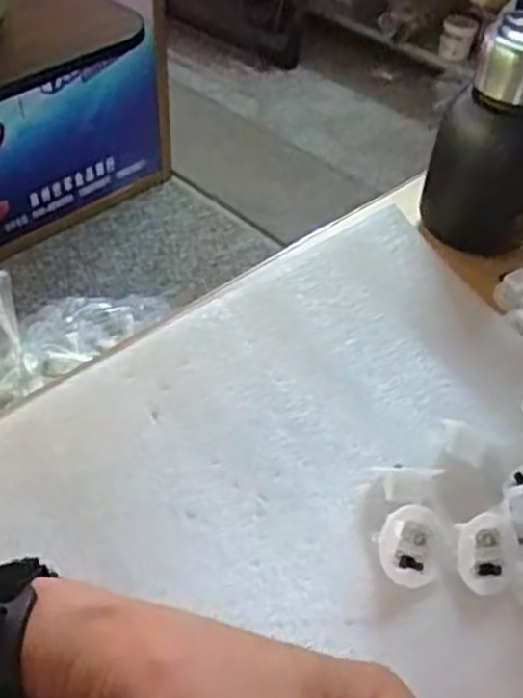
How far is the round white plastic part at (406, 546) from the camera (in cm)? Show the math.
Edge pixels: (411, 504), (411, 588)
Physical size ≈ 3.6 cm
Size in pixels = 588 − 504 = 84 px
Focal length ≈ 770 px
Distance = focal length × physical size ÷ size in pixels = 770 × 3.6 ÷ 84 = 33.0 cm
